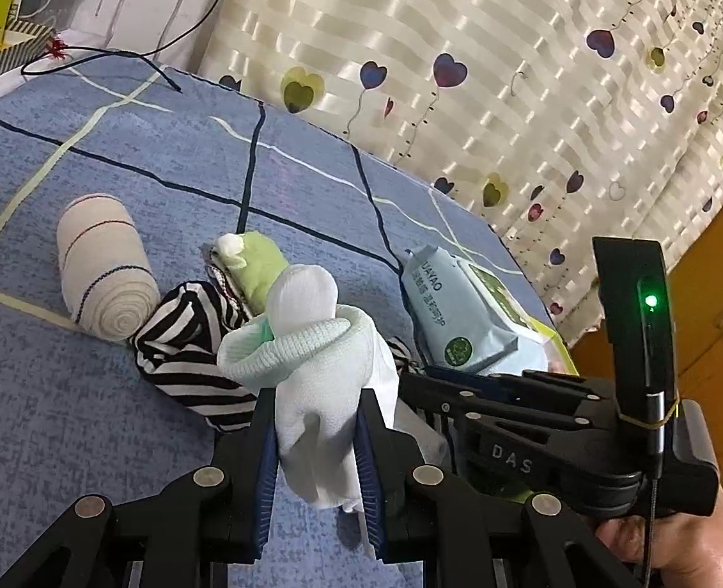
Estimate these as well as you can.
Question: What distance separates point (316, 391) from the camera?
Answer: 9.9cm.

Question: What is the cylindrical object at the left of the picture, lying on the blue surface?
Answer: It is a rolled-up beige bandage with thin coloured stripes.

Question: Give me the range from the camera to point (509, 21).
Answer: 53.9cm.

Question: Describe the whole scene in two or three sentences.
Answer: A black gripper is holding a bundled piece of white fabric above a blue surface patterned with dark and pale lines. Other soft items, a rolled bandage and a light blue packet lie nearby, and a second black gripper device is held by a hand on the right. A pale curtain printed with colourful hearts hangs in the background.

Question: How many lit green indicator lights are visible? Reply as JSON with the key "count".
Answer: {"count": 1}

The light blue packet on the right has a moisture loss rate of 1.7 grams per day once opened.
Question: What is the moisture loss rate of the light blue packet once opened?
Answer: 1.7 grams per day

